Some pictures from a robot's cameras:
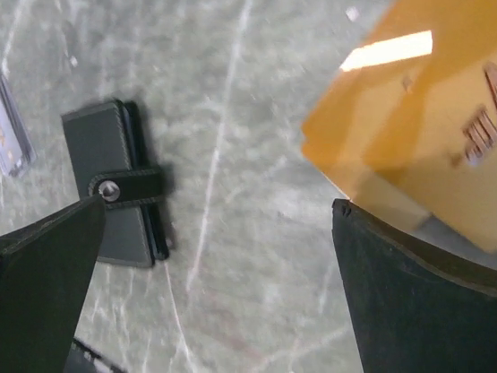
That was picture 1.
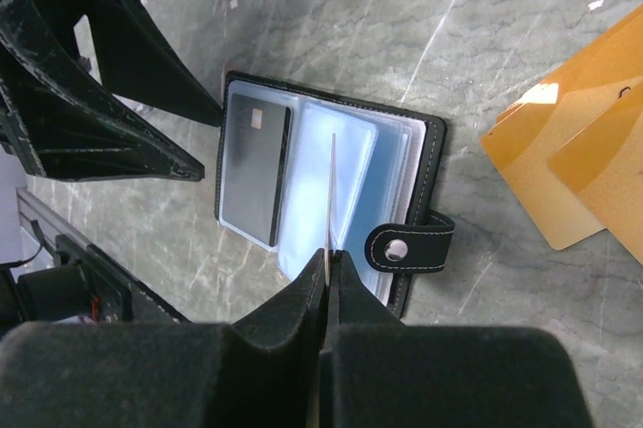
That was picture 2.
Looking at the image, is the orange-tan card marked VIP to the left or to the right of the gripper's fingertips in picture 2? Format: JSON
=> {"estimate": "right"}
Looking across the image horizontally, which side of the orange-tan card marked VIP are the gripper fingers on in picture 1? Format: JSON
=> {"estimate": "left"}
